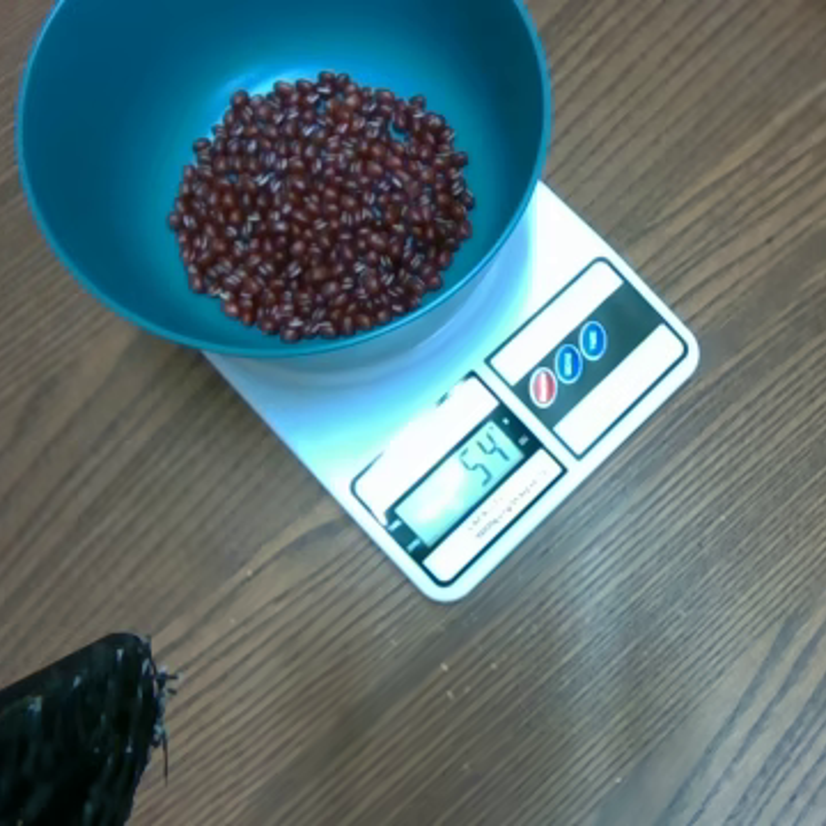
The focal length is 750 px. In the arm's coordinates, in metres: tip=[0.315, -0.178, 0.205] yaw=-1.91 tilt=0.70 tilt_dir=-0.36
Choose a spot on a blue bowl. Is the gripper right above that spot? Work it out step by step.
Blue bowl: at (138, 67)
Where the gripper would land: (506, 625)
Error right in the picture ≈ -0.137 m
Error up in the picture ≈ 0.195 m
Picture right, in the arm's axes = (cos(yaw), sin(yaw)) = (cos(-1.91), sin(-1.91)) = (-0.333, -0.943)
Picture up, in the arm's axes = (-sin(yaw), cos(yaw)) = (0.943, -0.333)
Move = error right × picture right + error up × picture up = -0.137 × (-0.333, -0.943) + 0.195 × (0.943, -0.333) = (0.230, 0.064) m
Goal = tip + move = (0.315, -0.178) + (0.230, 0.064) = (0.545, -0.114) m
Distance to move = √(0.230² + 0.064²) = 0.239 m
Lined up (within 0.02 m)? 0.239 ≥ 0.02, so no
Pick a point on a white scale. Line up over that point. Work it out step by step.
White scale: at (450, 423)
Where the gripper would land: (506, 625)
Error right in the picture ≈ -0.023 m
Error up in the picture ≈ 0.078 m
Picture right, in the arm's axes = (cos(yaw), sin(yaw)) = (cos(-1.91), sin(-1.91)) = (-0.333, -0.943)
Picture up, in the arm's axes = (-sin(yaw), cos(yaw)) = (0.943, -0.333)
Move = error right × picture right + error up × picture up = -0.023 × (-0.333, -0.943) + 0.078 × (0.943, -0.333) = (0.081, -0.004) m
Goal = tip + move = (0.315, -0.178) + (0.081, -0.004) = (0.396, -0.182) m
Distance to move = √(0.081² + (-0.004)²) = 0.081 m
Already lined up (within 0.02 m)? 0.081 ≥ 0.02, so no
